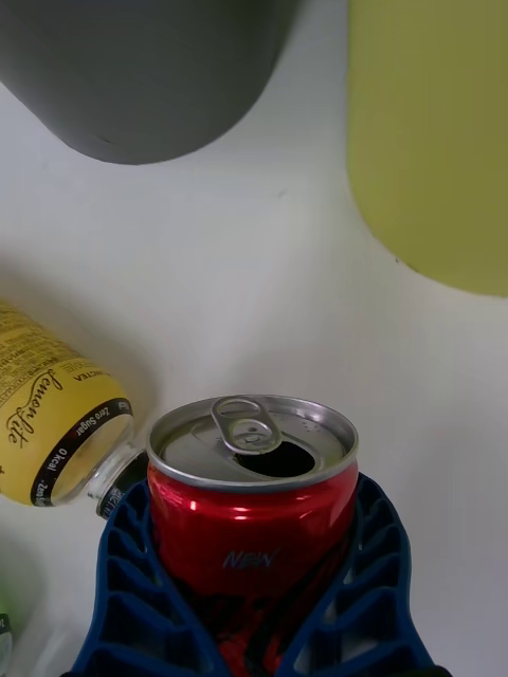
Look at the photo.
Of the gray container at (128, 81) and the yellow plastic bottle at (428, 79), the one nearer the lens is the yellow plastic bottle.
